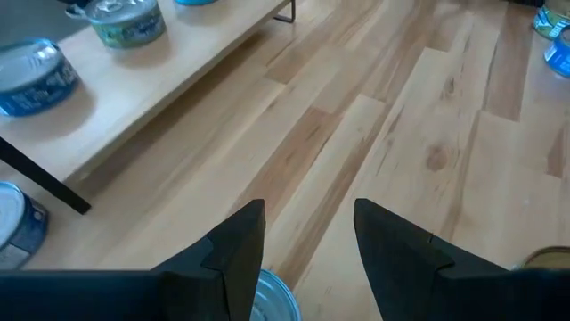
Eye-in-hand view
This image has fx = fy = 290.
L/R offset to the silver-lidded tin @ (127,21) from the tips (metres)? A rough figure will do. About 0.20 m left.
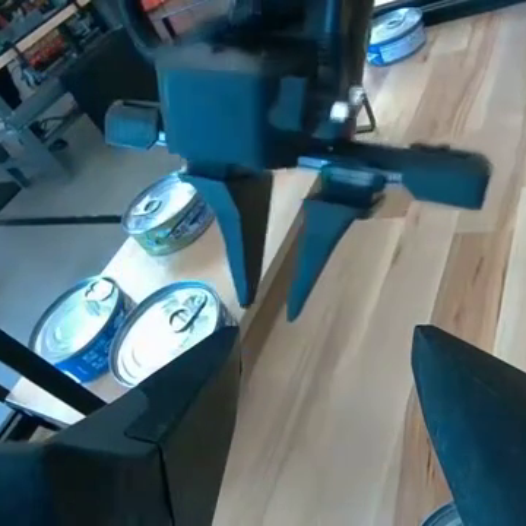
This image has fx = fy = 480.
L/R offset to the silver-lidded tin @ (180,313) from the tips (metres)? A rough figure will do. About 0.09 m left.
